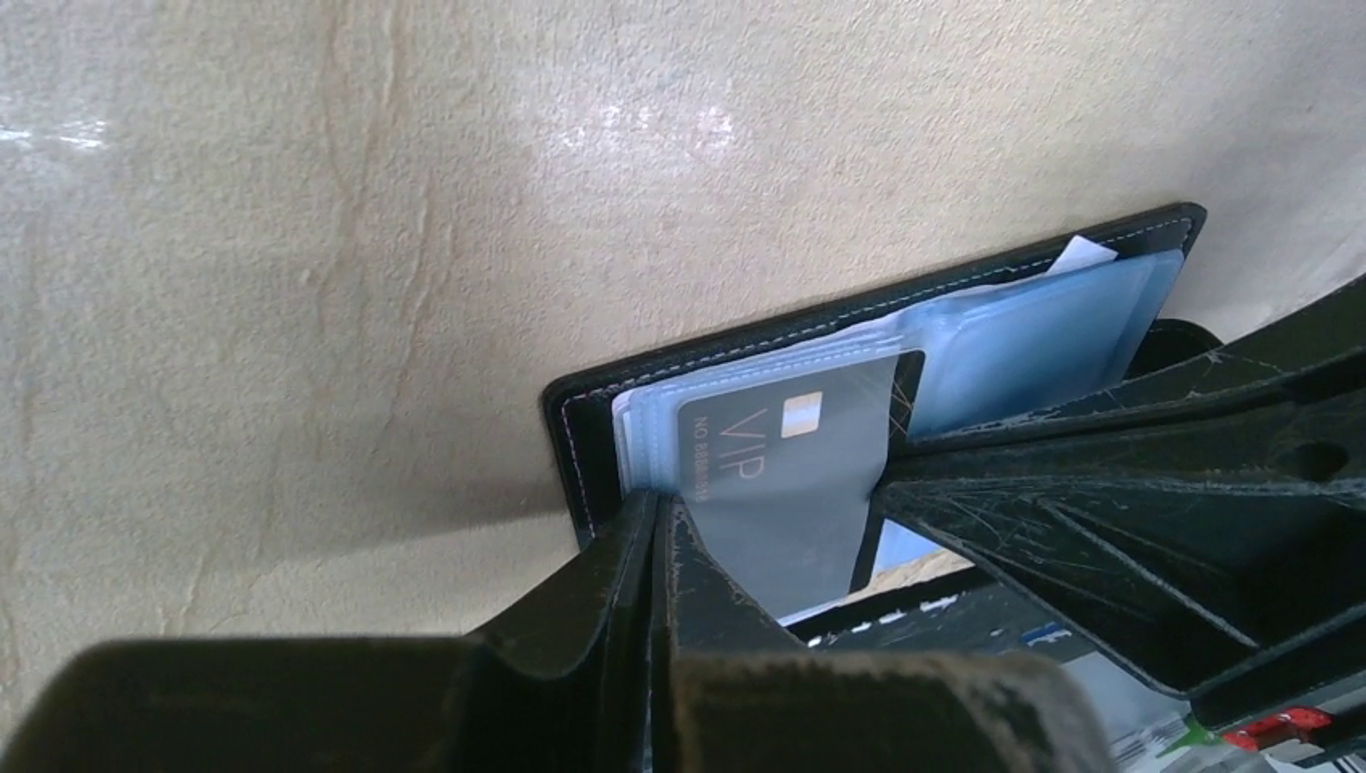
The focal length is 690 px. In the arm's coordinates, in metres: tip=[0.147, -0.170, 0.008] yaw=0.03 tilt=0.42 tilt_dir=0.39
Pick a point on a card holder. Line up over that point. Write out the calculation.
Card holder: at (1159, 229)
Going straight down, the gripper lands at: (647, 488)
Error right in the image ≈ 0.123 m
Error up in the image ≈ 0.042 m
Image right, in the arm's axes = (cos(yaw), sin(yaw)) = (cos(0.03), sin(0.03)) = (1.000, 0.030)
Image up, in the arm's axes = (-sin(yaw), cos(yaw)) = (-0.030, 1.000)
Move = error right × image right + error up × image up = 0.123 × (1.000, 0.030) + 0.042 × (-0.030, 1.000) = (0.122, 0.046) m
New position = tip + move = (0.147, -0.170) + (0.122, 0.046) = (0.269, -0.124) m
Distance to move = √(0.122² + 0.046²) = 0.130 m
Lined up already (within 0.02 m)? 0.130 ≥ 0.02, so no
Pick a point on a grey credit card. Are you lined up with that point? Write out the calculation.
Grey credit card: at (785, 438)
Going straight down, the gripper lands at: (647, 488)
Error right in the image ≈ 0.029 m
Error up in the image ≈ 0.010 m
Image right, in the arm's axes = (cos(yaw), sin(yaw)) = (cos(0.03), sin(0.03)) = (1.000, 0.030)
Image up, in the arm's axes = (-sin(yaw), cos(yaw)) = (-0.030, 1.000)
Move = error right × image right + error up × image up = 0.029 × (1.000, 0.030) + 0.010 × (-0.030, 1.000) = (0.029, 0.011) m
New position = tip + move = (0.147, -0.170) + (0.029, 0.011) = (0.176, -0.159) m
Distance to move = √(0.029² + 0.011²) = 0.031 m
Lined up (within 0.02 m)? 0.031 ≥ 0.02, so no
